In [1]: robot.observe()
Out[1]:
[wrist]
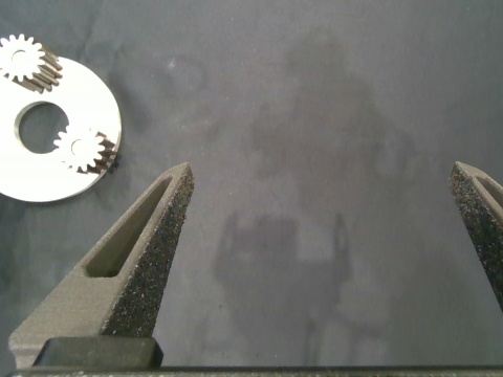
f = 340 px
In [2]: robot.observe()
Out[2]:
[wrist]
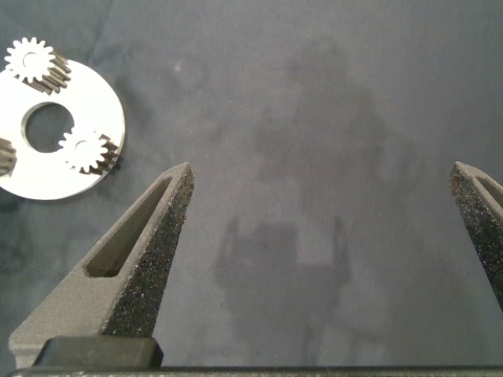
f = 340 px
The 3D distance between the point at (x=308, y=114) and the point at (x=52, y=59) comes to 239 mm.
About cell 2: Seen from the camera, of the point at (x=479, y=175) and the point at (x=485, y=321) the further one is the point at (x=485, y=321).
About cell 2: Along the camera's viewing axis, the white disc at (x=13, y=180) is 343 mm out.
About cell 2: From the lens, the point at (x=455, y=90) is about 336 mm away.
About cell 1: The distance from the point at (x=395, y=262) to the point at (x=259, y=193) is 150 mm.
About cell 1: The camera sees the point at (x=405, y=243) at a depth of 321 mm.
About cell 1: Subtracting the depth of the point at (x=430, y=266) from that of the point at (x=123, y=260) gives -226 mm.
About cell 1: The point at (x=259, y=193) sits 331 mm from the camera.
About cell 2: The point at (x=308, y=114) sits 341 mm from the camera.
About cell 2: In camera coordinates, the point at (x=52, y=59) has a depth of 326 mm.
